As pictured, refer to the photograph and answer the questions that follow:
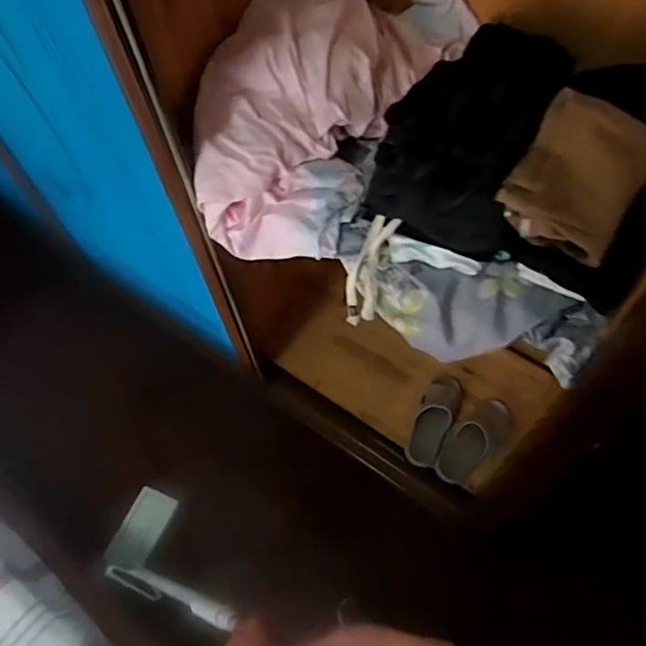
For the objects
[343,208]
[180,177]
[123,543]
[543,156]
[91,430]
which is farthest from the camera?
[91,430]

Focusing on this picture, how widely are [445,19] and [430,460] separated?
41.07 inches

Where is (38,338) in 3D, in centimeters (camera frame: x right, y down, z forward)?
(-110.3, 6.9, 213.7)

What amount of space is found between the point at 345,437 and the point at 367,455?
0.093 metres

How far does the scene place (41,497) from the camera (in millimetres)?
2155

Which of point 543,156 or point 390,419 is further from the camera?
point 390,419

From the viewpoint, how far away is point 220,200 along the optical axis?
925 mm

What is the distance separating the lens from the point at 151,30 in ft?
2.819

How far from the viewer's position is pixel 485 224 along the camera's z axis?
0.726 metres

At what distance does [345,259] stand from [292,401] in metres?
0.846

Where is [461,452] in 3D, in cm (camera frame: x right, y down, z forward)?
(38.5, 35.9, 145.3)

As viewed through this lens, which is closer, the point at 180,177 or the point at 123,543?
the point at 180,177

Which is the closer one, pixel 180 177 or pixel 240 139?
pixel 240 139

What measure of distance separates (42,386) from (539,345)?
6.505ft

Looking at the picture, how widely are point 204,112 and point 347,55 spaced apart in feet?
0.845

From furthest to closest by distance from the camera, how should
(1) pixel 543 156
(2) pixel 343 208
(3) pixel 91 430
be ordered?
(3) pixel 91 430, (2) pixel 343 208, (1) pixel 543 156

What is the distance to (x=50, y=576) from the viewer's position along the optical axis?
1.094 m

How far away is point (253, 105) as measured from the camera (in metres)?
0.916

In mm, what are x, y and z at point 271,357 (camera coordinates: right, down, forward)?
(-148, 109, 1608)

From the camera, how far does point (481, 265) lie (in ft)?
2.619

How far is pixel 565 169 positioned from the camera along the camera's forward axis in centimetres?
70.8

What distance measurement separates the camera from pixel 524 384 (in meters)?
1.450

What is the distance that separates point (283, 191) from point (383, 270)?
219mm
